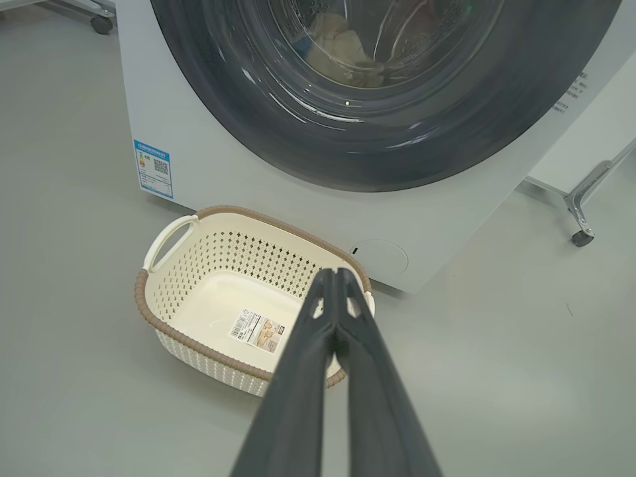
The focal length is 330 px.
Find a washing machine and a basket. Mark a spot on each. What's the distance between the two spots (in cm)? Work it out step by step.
Washing machine: at (358, 116), depth ≈ 44.3 cm
Basket: at (222, 290), depth ≈ 57.0 cm
Gap across the image ≈ 34.8 cm
Depth gap = 57.0 - 44.3 = 12.7 cm
Distance = sqrt(gap across the image^2 + depth gap^2) = sqrt(34.8^2 + 12.7^2) = 37.0 cm
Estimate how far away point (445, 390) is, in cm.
57.5
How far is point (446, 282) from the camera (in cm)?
75.9
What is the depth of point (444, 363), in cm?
61.1
